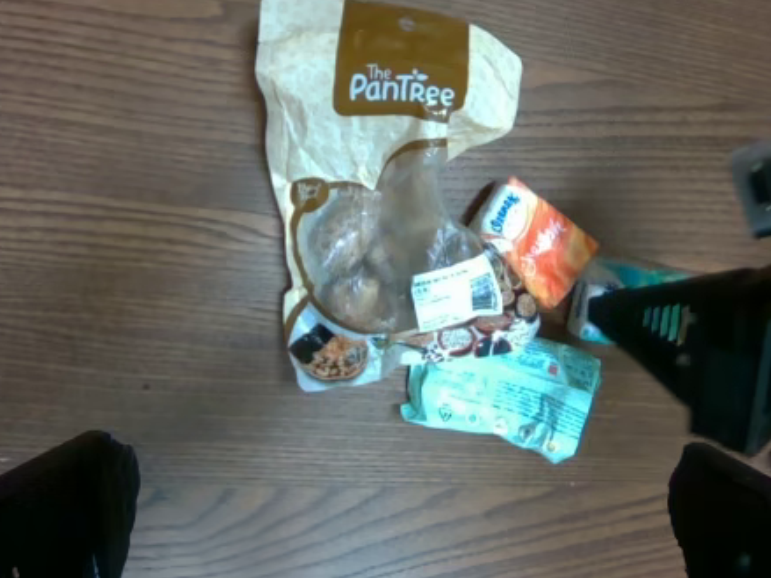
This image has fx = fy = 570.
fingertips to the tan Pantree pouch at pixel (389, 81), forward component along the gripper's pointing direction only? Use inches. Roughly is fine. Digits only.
9
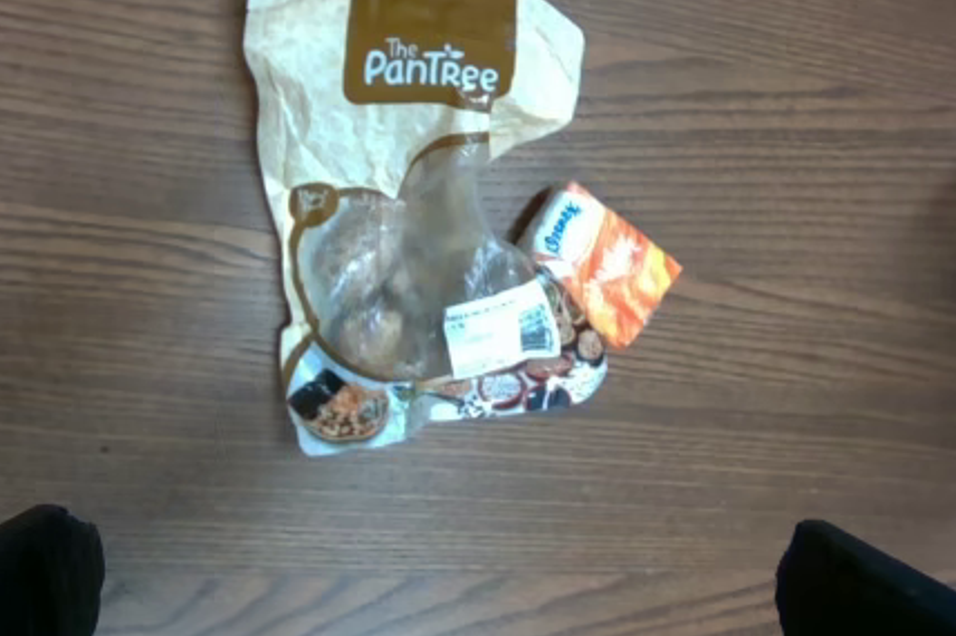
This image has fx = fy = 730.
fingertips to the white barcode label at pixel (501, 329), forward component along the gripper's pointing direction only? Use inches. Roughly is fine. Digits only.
8
